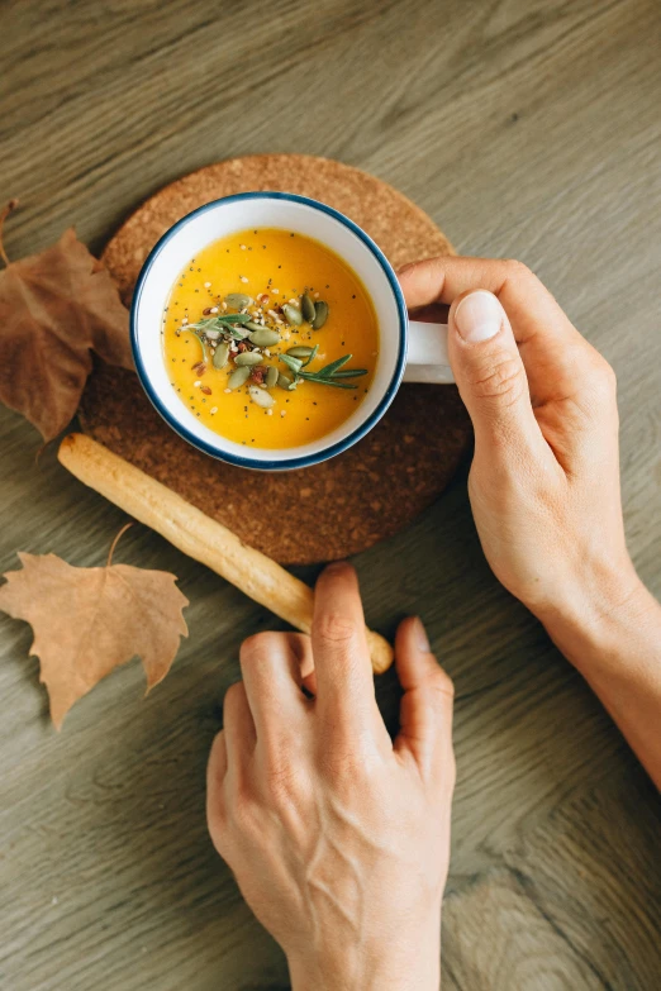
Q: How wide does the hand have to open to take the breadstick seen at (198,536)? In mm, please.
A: 18mm.
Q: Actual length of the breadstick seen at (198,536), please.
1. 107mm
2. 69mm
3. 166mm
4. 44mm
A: 3
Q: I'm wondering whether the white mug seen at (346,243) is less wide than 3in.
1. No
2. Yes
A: 1
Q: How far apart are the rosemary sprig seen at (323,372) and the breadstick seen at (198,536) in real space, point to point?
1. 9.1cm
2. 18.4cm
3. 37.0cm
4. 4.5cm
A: 1
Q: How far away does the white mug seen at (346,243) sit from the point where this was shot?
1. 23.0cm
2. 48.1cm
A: 2
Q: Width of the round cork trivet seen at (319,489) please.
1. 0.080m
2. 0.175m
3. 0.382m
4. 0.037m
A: 2
